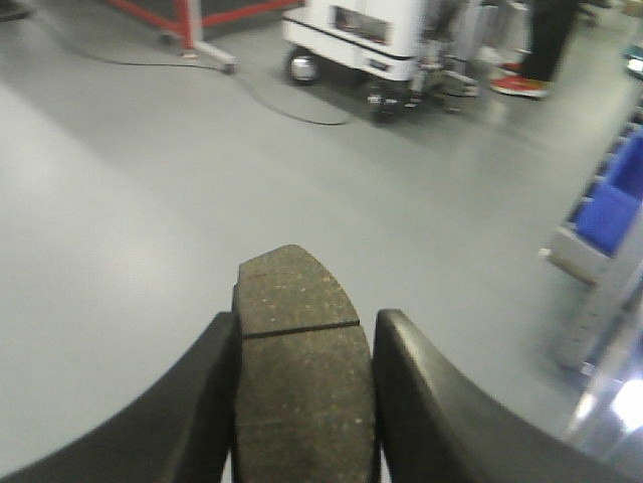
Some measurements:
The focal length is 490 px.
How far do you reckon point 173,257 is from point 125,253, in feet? 0.5ft
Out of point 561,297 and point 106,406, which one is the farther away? Point 561,297
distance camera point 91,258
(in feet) 5.0ft
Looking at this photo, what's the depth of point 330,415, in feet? 0.3ft
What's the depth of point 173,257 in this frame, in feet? 5.1ft
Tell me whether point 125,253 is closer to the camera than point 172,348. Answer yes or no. No
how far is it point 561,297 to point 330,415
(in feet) 5.4ft
